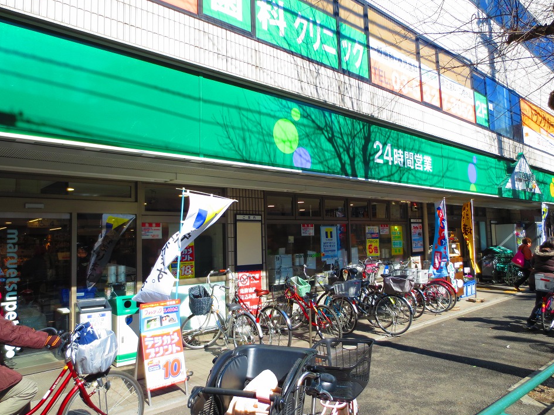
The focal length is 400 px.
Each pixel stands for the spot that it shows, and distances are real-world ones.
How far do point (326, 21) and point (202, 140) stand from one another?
4501mm

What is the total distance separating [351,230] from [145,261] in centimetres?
581

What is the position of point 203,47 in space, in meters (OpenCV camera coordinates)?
(-1.11, -2.43, 6.07)

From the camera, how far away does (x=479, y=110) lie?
1288 centimetres

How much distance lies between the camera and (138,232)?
703 centimetres

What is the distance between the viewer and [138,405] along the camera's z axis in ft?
14.0

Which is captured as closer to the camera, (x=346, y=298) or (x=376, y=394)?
(x=376, y=394)

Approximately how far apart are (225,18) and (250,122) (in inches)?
70.9

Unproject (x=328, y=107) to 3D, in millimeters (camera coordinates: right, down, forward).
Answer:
(1010, -1959, 7785)

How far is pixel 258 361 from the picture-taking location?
9.85 feet

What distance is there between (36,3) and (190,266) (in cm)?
484

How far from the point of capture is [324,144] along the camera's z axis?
7.46 m

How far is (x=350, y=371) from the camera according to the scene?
3053mm

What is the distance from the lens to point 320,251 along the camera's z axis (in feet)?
33.1

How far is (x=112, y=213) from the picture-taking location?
6.74 meters

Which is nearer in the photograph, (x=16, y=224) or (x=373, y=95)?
(x=16, y=224)

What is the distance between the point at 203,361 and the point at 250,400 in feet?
13.8

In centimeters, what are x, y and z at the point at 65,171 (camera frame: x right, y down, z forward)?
(-286, -49, 549)

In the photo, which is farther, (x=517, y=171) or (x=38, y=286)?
(x=517, y=171)

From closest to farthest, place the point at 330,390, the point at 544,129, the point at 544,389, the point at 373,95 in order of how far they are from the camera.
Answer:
the point at 330,390 → the point at 544,389 → the point at 373,95 → the point at 544,129

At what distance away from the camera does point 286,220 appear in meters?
9.33

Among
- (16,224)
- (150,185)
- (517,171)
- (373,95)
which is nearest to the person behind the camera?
(16,224)

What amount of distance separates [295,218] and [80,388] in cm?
644
